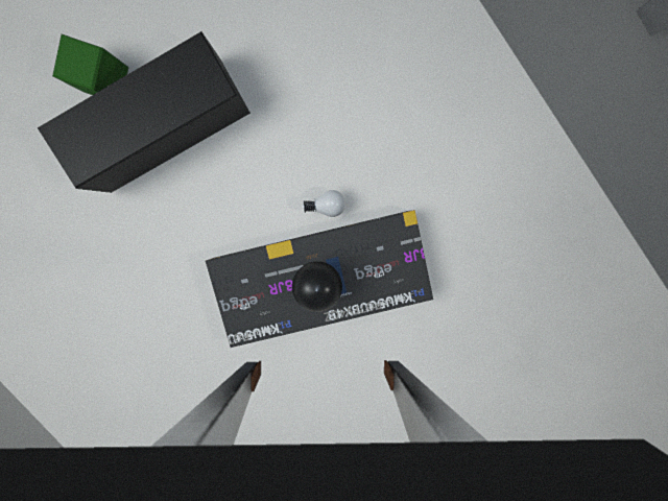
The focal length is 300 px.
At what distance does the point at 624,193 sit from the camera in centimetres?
109.2

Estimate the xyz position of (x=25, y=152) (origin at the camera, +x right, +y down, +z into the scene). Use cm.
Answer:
(-29.0, -9.2, 28.1)

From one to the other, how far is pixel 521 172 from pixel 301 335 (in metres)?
0.270

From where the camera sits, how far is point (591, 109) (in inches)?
41.62

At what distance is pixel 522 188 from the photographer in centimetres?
29.2

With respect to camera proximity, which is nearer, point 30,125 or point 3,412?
point 30,125

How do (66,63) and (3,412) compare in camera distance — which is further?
(3,412)

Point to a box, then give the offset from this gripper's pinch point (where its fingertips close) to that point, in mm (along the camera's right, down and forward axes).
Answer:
(362, 263), offset (31, -38, 146)

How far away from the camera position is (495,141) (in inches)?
11.30

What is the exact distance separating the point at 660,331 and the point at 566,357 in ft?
0.328

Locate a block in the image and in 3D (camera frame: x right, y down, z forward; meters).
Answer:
(145, 117), at (-0.150, -0.106, 0.239)

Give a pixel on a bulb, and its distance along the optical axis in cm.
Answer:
[327,204], 26.7 cm

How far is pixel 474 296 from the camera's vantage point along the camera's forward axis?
303 mm

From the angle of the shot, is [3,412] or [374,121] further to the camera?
[3,412]

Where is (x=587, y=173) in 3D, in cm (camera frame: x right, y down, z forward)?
(24.6, -7.5, 29.2)

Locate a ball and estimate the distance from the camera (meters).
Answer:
(316, 286), 0.234 meters

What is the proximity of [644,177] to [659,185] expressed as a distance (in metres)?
0.063

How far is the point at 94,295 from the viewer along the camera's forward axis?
0.297 meters

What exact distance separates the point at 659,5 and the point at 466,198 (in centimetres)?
135.4

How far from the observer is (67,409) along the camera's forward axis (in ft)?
1.017

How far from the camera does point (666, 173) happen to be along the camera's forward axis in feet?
3.564
